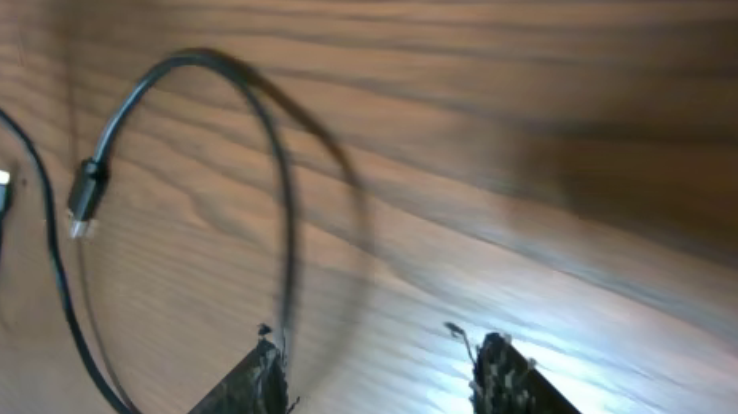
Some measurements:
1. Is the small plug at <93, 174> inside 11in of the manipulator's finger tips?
yes
